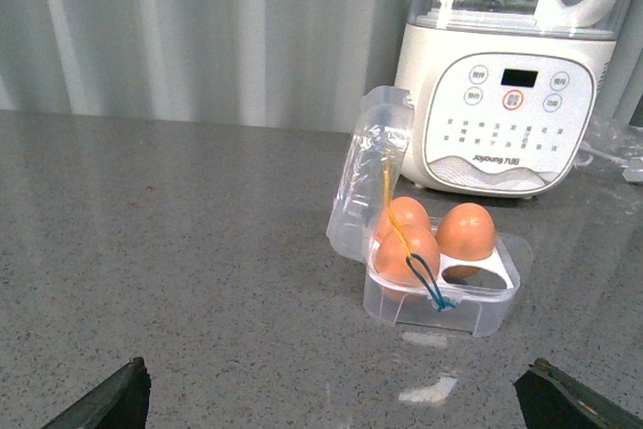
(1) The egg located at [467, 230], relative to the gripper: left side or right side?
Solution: right
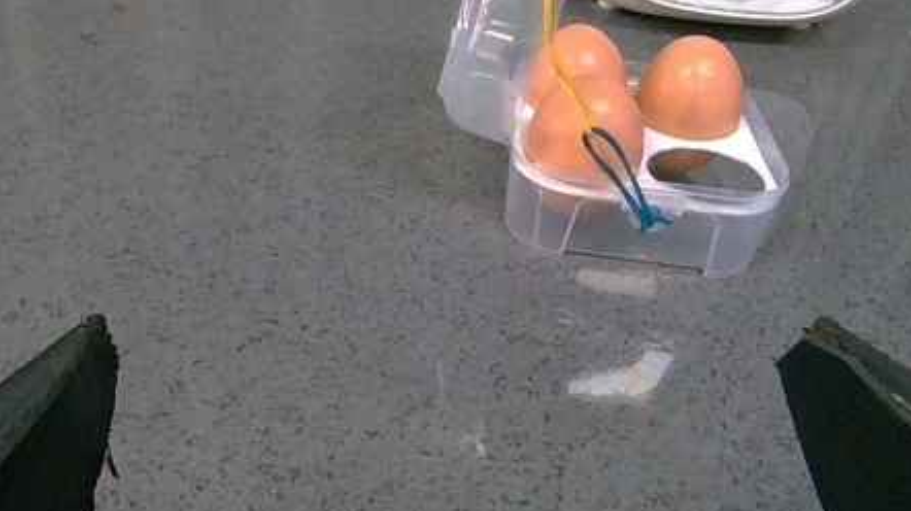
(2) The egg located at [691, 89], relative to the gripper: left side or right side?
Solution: right
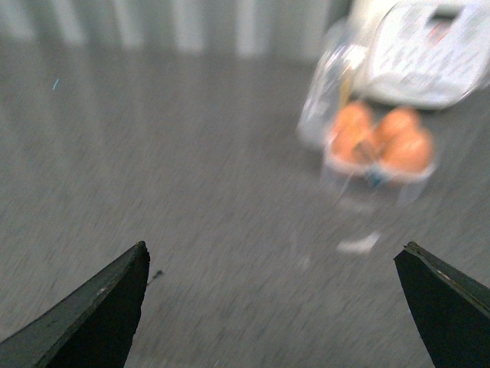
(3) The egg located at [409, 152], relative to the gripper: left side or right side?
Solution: right
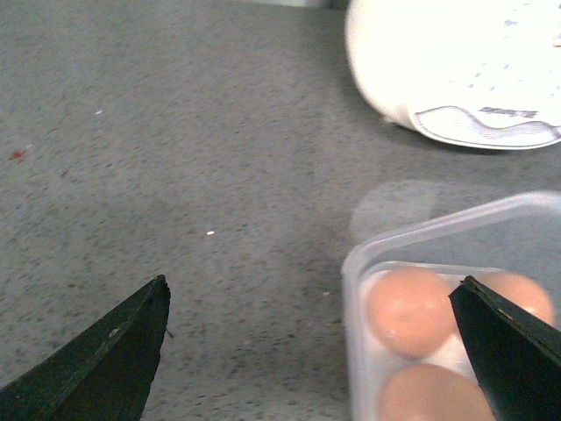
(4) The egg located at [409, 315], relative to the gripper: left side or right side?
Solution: right
